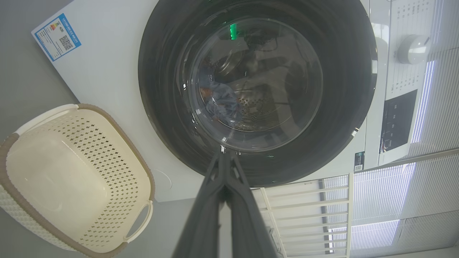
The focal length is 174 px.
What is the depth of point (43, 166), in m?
0.36
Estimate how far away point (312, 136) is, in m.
0.41
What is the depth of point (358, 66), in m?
0.31
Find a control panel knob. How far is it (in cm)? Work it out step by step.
Pixel: (412, 48)
Edge pixels: (411, 64), (413, 34)
Apparent span = √((413 - 411)² + (64 - 34)²) = 30 px
Physical span ≈ 5.5 cm
Distance = focal length · physical span / apparent span = 174 · 5.5 / 30 = 31.9 cm
